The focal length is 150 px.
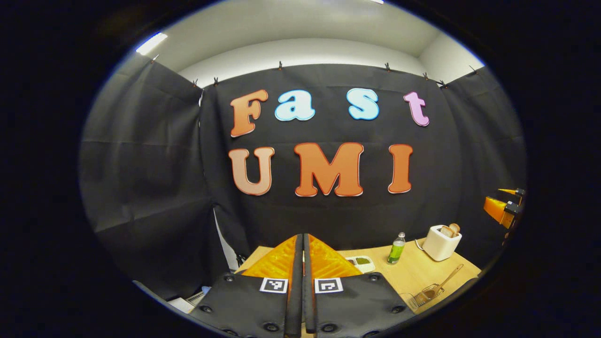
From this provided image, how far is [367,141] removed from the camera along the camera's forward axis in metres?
0.703

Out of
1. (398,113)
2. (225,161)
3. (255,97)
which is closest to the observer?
(398,113)

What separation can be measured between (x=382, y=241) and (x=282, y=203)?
0.638 metres

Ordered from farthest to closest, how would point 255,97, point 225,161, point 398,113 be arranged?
point 225,161, point 255,97, point 398,113

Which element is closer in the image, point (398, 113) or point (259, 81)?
point (398, 113)

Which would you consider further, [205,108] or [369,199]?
[205,108]

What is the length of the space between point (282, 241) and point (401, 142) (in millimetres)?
960

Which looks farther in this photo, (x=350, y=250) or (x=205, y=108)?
(x=205, y=108)

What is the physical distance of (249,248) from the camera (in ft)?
3.368

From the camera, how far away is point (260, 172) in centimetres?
85.5

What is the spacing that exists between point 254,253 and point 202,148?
0.893 meters

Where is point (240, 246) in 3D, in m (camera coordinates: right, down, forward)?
(-0.493, 0.704, 1.003)

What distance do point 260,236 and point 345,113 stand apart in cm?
100.7

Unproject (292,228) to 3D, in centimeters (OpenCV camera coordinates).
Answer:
(-5.0, 39.4, 82.2)

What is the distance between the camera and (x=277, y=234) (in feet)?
2.795

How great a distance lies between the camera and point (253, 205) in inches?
35.00

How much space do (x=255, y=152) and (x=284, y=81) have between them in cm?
56.7

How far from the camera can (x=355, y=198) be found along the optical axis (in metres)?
0.725

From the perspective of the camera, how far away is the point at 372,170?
27.55 inches

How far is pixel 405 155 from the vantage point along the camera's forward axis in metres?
0.645

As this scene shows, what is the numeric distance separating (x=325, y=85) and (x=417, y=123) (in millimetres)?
605

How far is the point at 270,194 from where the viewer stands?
2.801ft

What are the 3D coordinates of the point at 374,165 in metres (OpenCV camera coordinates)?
(0.373, -0.023, 0.697)
